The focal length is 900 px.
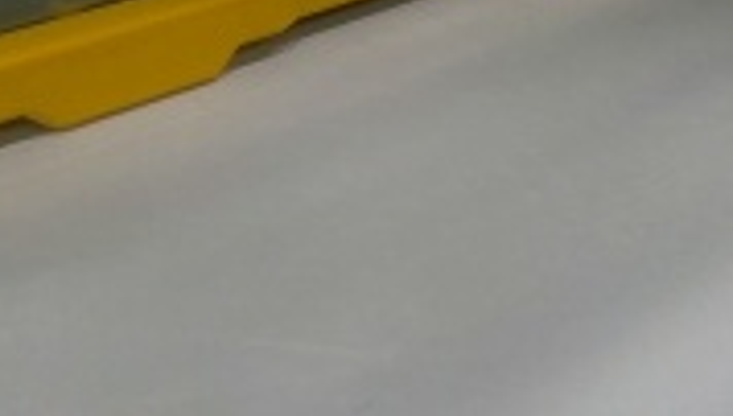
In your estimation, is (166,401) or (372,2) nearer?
(166,401)

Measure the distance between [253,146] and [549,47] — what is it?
10.8cm

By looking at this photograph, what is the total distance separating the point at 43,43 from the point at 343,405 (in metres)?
0.127

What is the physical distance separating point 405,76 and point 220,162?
7.0cm

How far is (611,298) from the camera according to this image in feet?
0.647

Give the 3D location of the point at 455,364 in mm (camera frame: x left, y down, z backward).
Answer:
(-18, 32, -180)

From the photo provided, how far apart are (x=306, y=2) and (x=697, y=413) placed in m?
0.170

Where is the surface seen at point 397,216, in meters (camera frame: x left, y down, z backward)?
(-0.007, 0.002, -0.220)

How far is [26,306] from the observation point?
0.191 m

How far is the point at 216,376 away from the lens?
17.6cm

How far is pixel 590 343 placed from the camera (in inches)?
7.33

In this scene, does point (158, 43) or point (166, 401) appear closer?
point (166, 401)

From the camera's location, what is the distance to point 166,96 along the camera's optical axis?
10.32 inches

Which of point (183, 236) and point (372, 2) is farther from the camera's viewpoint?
point (372, 2)

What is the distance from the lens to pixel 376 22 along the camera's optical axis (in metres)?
0.304

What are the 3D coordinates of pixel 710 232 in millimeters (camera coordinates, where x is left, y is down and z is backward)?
(-83, 6, -217)

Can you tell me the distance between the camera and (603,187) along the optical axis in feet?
0.762

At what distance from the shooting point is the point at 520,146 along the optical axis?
0.247 m

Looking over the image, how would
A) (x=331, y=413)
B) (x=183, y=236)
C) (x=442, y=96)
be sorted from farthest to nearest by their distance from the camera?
(x=442, y=96) → (x=183, y=236) → (x=331, y=413)

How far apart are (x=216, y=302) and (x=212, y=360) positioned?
0.058 ft

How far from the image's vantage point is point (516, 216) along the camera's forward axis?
221mm

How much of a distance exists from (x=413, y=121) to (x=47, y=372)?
0.407ft

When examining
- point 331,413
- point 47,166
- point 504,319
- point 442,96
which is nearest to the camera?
point 331,413
